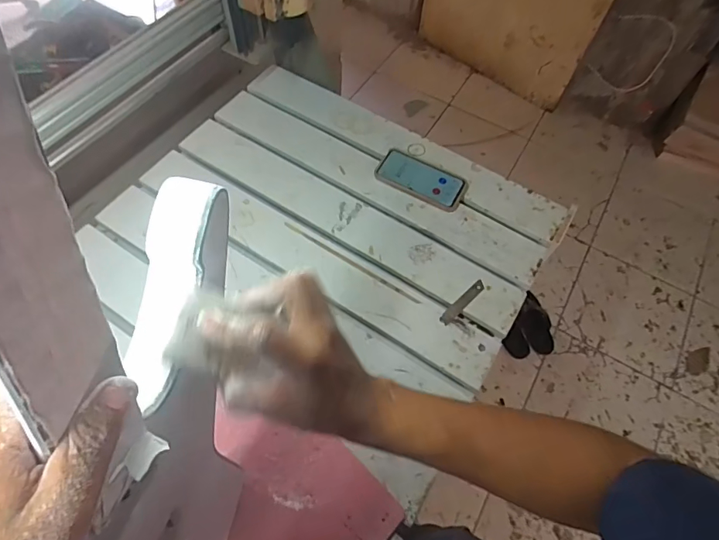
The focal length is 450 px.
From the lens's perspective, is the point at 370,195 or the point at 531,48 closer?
the point at 370,195

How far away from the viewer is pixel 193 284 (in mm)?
335

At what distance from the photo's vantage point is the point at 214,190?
0.335 meters

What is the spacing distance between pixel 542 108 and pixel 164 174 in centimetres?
171.9

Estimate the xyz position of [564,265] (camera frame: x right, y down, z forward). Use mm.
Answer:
(759, -19, 1691)

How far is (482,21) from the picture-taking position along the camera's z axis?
6.287 ft

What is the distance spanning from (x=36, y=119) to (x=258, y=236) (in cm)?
34.9

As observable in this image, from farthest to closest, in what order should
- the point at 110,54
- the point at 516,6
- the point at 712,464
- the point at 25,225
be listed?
the point at 516,6 > the point at 712,464 > the point at 110,54 > the point at 25,225

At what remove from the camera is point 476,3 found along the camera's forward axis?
188.6 centimetres

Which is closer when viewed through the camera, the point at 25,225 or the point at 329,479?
the point at 25,225

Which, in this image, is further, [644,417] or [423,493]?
[644,417]

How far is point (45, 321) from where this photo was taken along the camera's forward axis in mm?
185

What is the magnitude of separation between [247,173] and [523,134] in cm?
155.7

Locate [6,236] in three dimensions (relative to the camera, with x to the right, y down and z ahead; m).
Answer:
(-0.127, -0.012, 0.160)

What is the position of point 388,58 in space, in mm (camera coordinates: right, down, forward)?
(145, -1049, 2224)

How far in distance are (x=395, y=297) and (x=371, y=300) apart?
40 millimetres

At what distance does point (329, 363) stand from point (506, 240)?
0.571 meters

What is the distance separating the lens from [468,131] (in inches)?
75.33

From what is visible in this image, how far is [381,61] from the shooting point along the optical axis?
2.216 meters

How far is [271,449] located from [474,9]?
1.966 meters

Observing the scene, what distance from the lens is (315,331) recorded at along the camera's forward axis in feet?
1.052

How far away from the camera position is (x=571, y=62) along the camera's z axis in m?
1.775

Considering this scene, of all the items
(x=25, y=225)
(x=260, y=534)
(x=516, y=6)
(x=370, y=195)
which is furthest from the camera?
(x=516, y=6)
